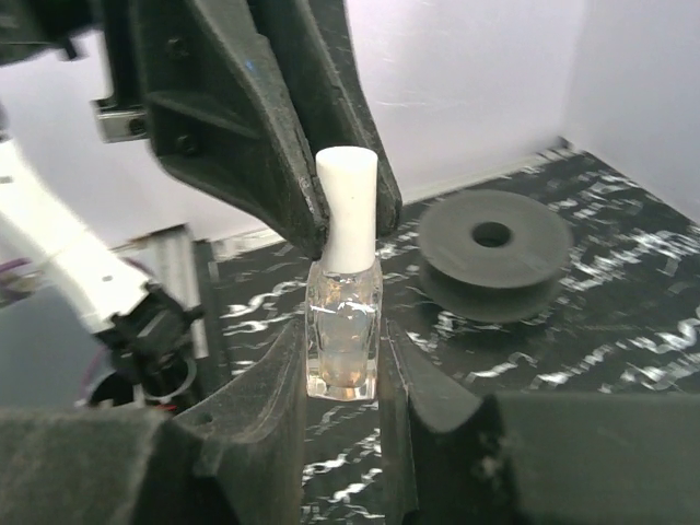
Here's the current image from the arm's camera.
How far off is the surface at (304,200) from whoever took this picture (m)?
0.120

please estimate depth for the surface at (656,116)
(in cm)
72.7

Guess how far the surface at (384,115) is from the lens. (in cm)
80.6

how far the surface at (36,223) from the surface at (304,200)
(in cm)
41.0

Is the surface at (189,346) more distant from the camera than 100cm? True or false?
false

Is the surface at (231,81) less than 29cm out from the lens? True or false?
true

